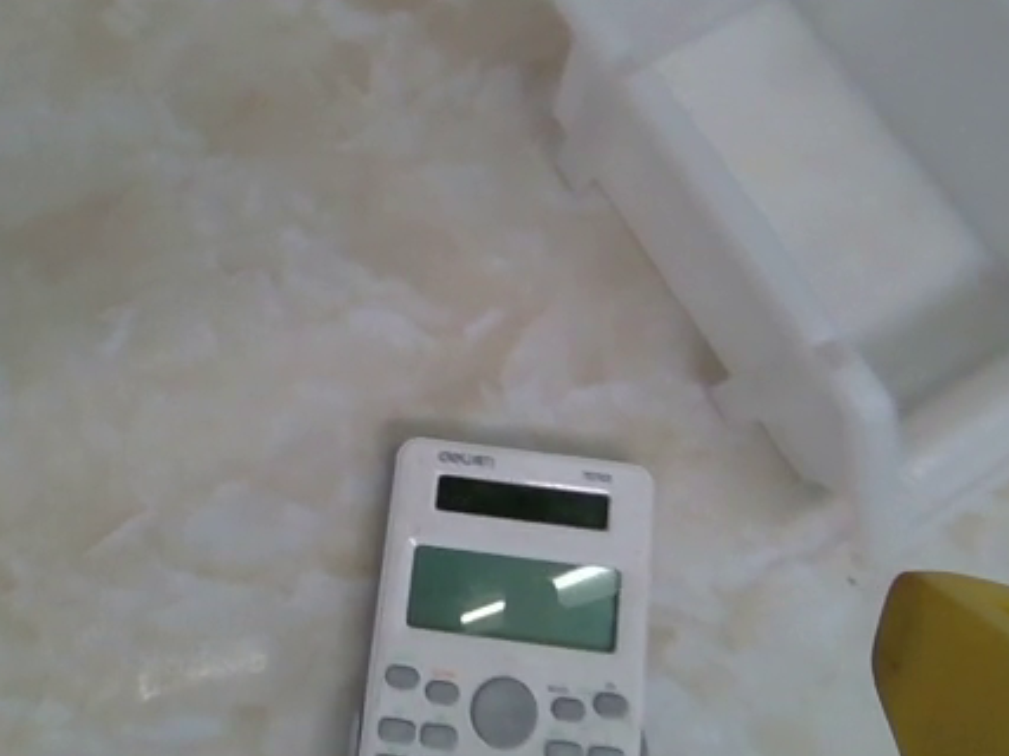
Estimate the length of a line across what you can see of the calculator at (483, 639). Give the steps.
Physical size ≈ 7.6 cm
Edges: (374, 635), (643, 646)
Size in pixels = √((643 - 374)² + (646 - 635)²) = 269 px
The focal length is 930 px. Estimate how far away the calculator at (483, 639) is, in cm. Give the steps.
Distance = focal length × physical size / size in pixels = 930 × 7.6 / 269 = 26.3 cm
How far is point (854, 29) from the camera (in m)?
0.313
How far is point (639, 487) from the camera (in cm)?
27.5
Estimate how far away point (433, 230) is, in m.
0.312
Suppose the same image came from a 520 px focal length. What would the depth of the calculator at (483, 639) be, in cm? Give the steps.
Distance = focal length × physical size / size in pixels = 520 × 7.6 / 269 = 14.7 cm
